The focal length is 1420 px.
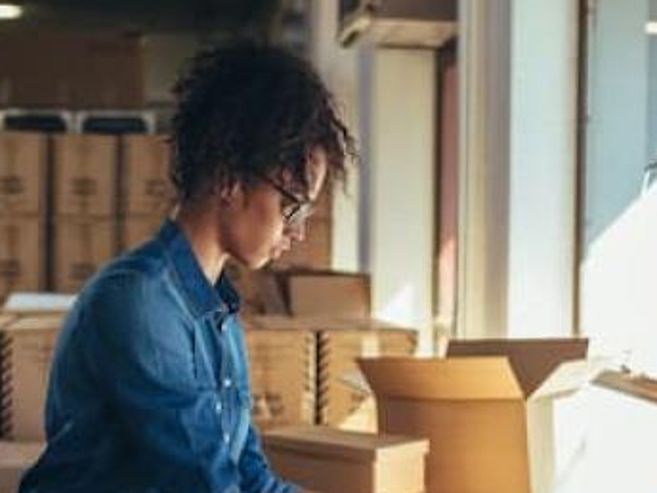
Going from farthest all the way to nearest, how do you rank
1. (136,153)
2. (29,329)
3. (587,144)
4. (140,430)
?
1. (136,153)
2. (29,329)
3. (587,144)
4. (140,430)

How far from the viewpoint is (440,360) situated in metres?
2.61

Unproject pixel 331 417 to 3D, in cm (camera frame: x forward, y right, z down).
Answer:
(398, 1, 48)

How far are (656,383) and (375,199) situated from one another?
2642 millimetres

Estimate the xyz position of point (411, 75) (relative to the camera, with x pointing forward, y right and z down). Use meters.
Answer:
(5.34, 0.31, -0.64)

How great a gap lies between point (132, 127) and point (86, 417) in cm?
575

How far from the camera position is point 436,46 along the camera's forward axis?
16.5 ft

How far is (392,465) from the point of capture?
2.50 m

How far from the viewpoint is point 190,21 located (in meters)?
12.1

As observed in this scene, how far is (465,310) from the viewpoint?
3.50m

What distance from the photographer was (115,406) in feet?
5.54

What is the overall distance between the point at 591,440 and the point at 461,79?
964mm

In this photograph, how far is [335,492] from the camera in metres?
2.53

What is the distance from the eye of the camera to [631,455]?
3.07m

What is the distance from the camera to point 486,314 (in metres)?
3.40

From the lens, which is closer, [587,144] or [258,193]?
[258,193]

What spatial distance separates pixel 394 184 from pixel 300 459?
2903 mm

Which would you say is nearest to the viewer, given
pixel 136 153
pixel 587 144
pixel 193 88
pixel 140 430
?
pixel 140 430

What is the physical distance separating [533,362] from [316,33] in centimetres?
459

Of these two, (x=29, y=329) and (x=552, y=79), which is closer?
(x=552, y=79)

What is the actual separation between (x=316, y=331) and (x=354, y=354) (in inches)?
5.0

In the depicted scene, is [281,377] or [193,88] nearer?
[193,88]

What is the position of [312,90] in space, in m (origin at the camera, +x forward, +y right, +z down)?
(1.90, -0.02, -0.21)
